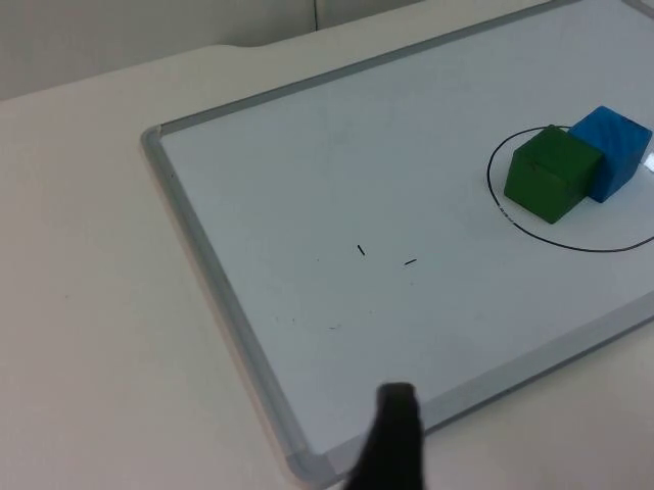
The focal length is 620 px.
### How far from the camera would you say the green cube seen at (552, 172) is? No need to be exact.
49 centimetres

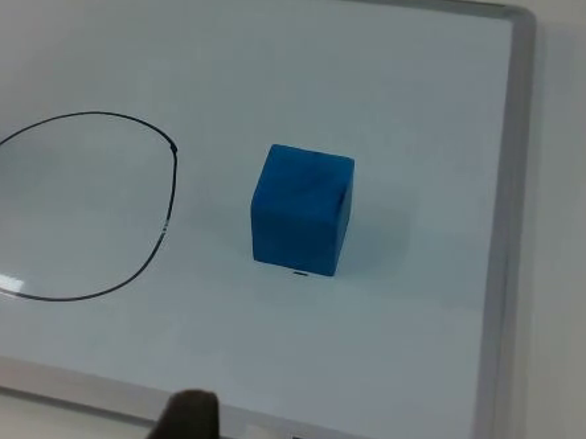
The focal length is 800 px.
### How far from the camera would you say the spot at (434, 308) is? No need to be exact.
44 centimetres

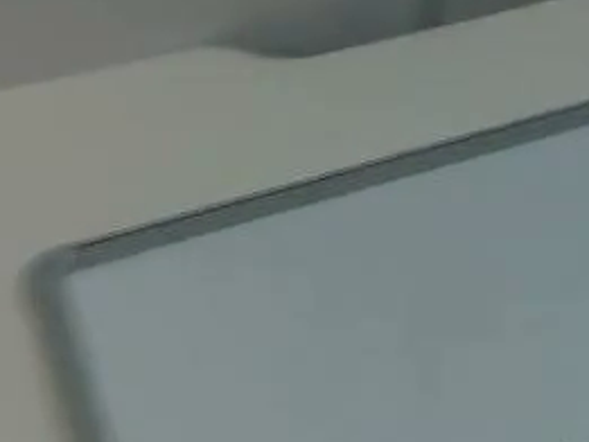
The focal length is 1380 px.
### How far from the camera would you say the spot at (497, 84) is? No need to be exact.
70 centimetres

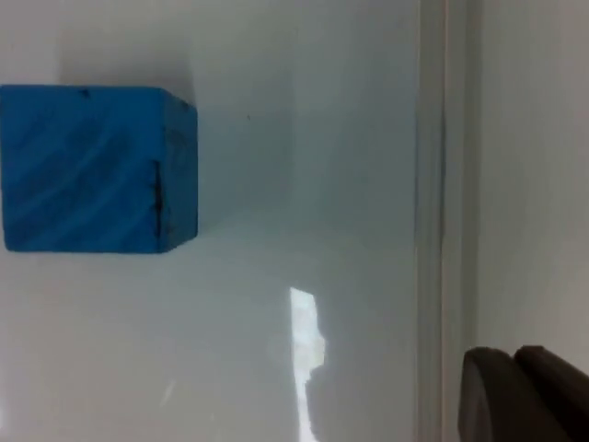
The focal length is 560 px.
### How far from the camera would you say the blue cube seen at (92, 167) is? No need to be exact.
17 centimetres

